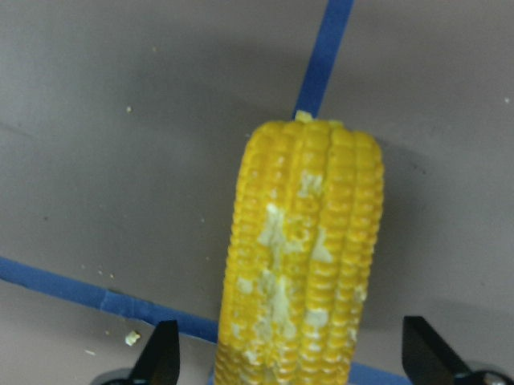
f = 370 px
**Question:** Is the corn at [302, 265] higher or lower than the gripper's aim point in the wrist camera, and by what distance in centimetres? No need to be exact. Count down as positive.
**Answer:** -4

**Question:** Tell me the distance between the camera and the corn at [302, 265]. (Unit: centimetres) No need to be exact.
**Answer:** 11

